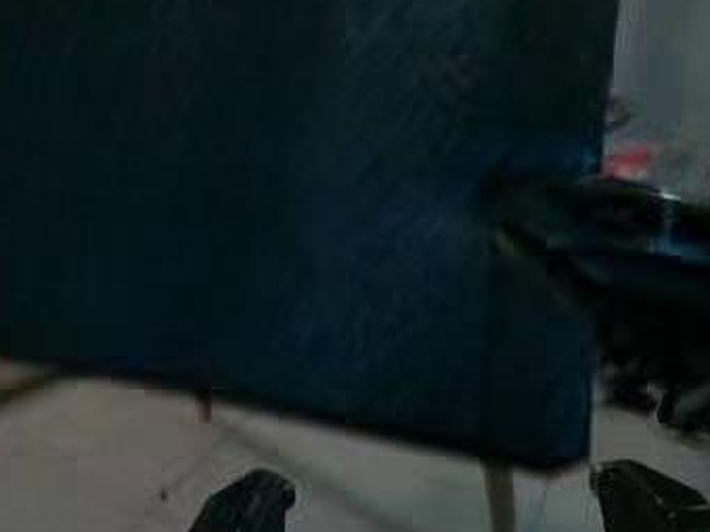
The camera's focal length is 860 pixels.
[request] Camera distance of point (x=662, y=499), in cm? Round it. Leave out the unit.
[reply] 8
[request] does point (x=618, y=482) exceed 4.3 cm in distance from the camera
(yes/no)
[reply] yes
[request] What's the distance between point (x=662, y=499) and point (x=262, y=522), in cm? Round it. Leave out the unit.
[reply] 4
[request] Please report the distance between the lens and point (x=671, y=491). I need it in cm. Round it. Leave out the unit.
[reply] 9
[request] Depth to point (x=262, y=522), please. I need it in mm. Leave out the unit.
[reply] 89
